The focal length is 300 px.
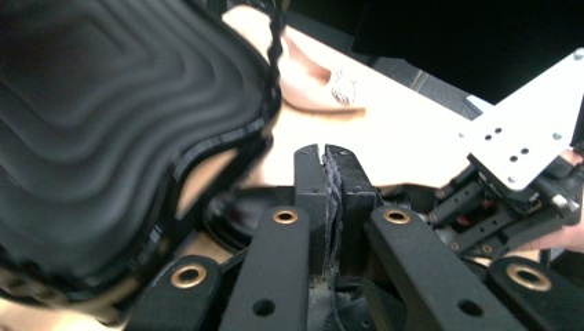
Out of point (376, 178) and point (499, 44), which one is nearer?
point (376, 178)

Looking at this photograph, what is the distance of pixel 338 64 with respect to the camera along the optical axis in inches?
20.98

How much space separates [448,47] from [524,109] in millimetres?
984

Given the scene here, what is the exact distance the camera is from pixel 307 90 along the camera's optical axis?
1.412 feet

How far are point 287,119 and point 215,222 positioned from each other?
20.5cm

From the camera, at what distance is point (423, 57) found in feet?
3.524

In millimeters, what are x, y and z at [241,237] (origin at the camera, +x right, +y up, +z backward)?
(-49, -70, -290)

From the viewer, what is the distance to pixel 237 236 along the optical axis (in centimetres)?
29.1

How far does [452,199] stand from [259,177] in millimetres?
220

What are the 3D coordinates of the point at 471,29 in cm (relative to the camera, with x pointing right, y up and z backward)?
(57.0, 43.2, -94.2)

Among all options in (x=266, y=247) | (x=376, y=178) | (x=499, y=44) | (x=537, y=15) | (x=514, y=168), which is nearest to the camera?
(x=266, y=247)

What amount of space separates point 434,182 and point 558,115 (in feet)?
0.825

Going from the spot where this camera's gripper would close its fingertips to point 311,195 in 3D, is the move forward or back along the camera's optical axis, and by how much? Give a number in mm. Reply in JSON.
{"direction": "back", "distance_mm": 34}

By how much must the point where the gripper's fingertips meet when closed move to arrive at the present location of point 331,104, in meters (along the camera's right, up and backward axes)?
(0.046, 0.090, -0.319)

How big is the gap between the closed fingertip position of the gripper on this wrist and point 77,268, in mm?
176

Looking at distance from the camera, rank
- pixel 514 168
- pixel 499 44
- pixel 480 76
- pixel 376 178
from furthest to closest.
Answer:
1. pixel 480 76
2. pixel 499 44
3. pixel 376 178
4. pixel 514 168

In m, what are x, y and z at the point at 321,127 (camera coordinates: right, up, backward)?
(0.044, 0.057, -0.444)

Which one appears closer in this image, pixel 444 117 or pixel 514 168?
pixel 514 168

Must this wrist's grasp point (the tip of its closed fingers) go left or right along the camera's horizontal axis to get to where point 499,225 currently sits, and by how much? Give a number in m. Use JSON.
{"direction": "right", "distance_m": 0.144}

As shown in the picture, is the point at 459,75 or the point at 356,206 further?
the point at 459,75

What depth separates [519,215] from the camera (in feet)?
0.691

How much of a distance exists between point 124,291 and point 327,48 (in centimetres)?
49.5

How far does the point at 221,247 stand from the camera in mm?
314

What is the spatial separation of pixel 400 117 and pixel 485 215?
26.4 centimetres

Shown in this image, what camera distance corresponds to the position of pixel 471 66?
1.040m

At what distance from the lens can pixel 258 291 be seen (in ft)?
0.169

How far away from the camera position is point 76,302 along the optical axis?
197mm
